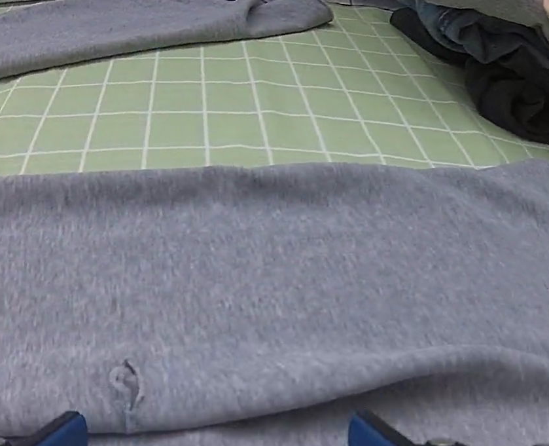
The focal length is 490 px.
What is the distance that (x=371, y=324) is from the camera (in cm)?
22.3

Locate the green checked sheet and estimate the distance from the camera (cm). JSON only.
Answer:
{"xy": [212, 105], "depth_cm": 34.8}

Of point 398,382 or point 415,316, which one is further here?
point 415,316

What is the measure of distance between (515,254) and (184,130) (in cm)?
22.8

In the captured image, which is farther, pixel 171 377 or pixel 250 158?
pixel 250 158

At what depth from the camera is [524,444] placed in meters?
0.18

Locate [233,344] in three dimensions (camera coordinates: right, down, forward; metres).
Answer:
(-0.017, 0.051, 0.201)

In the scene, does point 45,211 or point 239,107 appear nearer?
point 45,211

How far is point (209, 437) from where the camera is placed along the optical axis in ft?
0.56

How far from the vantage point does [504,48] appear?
377 millimetres

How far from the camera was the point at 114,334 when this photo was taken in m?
0.20

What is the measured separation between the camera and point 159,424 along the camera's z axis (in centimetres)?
16.9

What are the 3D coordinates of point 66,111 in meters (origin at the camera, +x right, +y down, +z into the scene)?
(-0.148, -0.086, 0.327)

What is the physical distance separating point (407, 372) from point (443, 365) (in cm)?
1.8

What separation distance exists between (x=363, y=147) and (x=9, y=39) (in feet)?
1.20

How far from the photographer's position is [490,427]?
0.19 metres

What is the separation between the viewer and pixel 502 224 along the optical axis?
0.978 ft

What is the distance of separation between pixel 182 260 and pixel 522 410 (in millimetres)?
179
